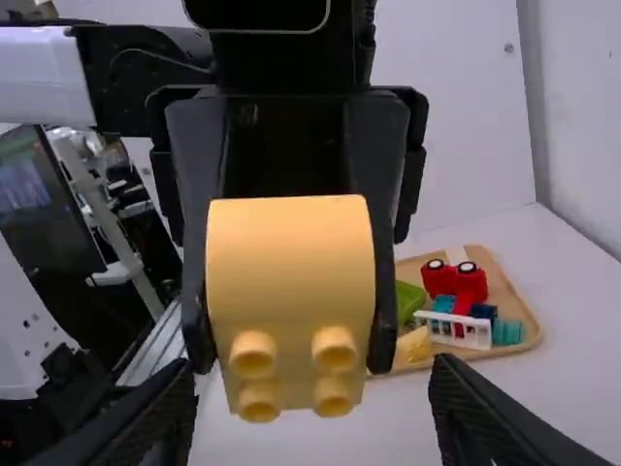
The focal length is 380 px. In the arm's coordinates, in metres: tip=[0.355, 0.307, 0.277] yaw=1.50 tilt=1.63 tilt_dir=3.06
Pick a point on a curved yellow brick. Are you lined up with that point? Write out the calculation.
Curved yellow brick: pixel (292, 256)
Where the gripper would land if lowered straight down: below the picture
Offset right in the picture ≈ 0.007 m
Offset up in the picture ≈ -0.009 m (as if seen from straight overhead; perspective puts the point's pixel above the landing spot)
Picture right, in the arm's axes = (cos(yaw), sin(yaw)) = (cos(1.50), sin(1.50)) = (0.071, 0.997)
Picture up, in the arm's axes = (-sin(yaw), cos(yaw)) = (-0.997, 0.071)
Move = offset right · picture right + offset up · picture up = 0.007 · (0.071, 0.997) + (-0.009) · (-0.997, 0.071) = (0.009, 0.006) m
Target = tip + move = (0.355, 0.307) + (0.009, 0.006) = (0.364, 0.313) m
Length of the move = √(0.009² + 0.006²) = 0.011 m
Lined up (within 0.02 m)? 0.011 < 0.02, so yes
